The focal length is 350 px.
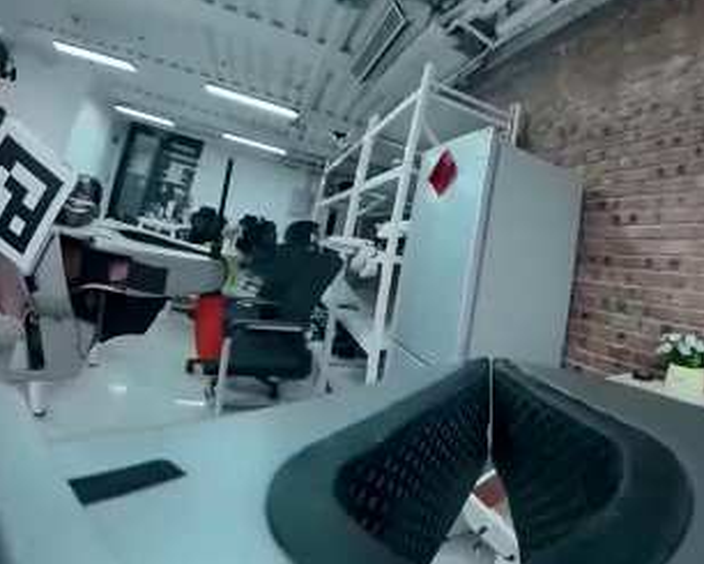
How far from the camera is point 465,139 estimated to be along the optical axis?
3.738 feet

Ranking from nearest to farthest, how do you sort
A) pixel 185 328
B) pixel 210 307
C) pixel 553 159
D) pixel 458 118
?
pixel 210 307 < pixel 553 159 < pixel 458 118 < pixel 185 328

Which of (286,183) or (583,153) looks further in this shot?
(286,183)

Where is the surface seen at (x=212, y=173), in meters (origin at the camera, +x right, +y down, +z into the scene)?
(-2.180, -1.523, 5.408)

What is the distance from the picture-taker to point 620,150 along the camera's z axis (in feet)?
3.42

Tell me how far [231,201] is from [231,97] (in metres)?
1.47

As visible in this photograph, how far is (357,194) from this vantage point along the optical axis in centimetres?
239.9

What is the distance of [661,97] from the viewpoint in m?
0.83

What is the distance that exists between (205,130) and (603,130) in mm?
5402

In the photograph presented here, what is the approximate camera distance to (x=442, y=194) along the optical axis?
126.4 cm

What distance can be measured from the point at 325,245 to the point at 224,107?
3813mm

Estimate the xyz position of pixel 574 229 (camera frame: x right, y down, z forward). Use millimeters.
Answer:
(866, -184, 1185)

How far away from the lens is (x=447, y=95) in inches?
62.87

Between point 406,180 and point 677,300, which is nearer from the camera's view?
point 677,300

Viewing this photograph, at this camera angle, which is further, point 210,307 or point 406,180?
point 406,180

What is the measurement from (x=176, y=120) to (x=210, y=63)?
1270 mm

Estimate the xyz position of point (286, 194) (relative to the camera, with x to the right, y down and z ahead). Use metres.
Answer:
(-0.979, -1.215, 5.190)

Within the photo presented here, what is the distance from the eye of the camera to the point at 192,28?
336.7cm

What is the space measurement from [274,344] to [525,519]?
72.97 inches

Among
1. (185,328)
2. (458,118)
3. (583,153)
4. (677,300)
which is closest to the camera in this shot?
(677,300)

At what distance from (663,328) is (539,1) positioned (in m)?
1.70

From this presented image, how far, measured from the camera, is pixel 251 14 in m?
2.85

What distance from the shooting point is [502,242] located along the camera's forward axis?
3.555ft
